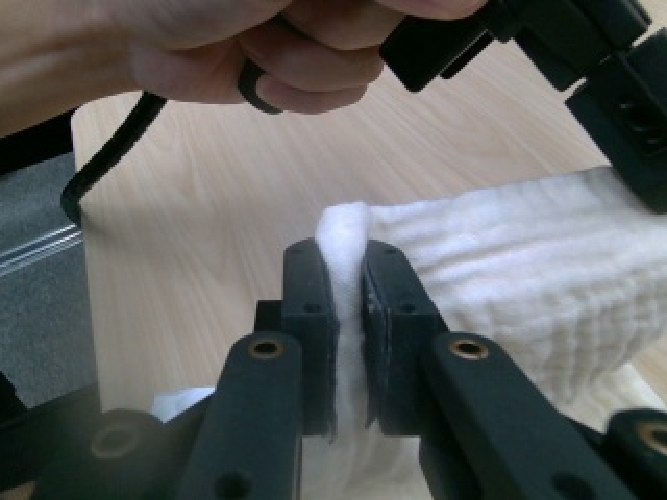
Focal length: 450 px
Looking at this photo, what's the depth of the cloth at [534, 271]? It's roughly 11.8 centimetres from the lens.
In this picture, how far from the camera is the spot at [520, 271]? The camera is 11.9 centimetres from the spot at [520, 271].
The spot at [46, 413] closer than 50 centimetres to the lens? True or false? true
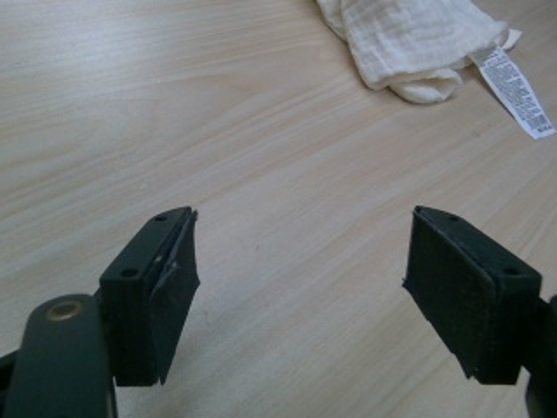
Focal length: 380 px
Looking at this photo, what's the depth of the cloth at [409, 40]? It's roughly 23.7 centimetres from the lens.
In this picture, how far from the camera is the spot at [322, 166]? The camera is 19.6 centimetres from the spot at [322, 166].
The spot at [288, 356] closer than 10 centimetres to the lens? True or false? false
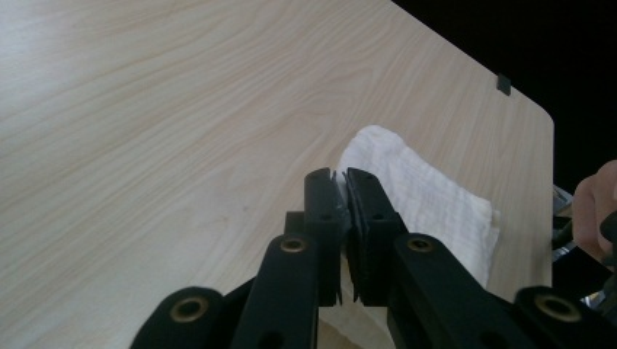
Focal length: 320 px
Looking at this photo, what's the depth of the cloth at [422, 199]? It's roughly 25.1 centimetres from the lens.
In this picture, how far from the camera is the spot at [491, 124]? The camera is 37.1 centimetres from the spot at [491, 124].
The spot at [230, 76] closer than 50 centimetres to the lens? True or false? true
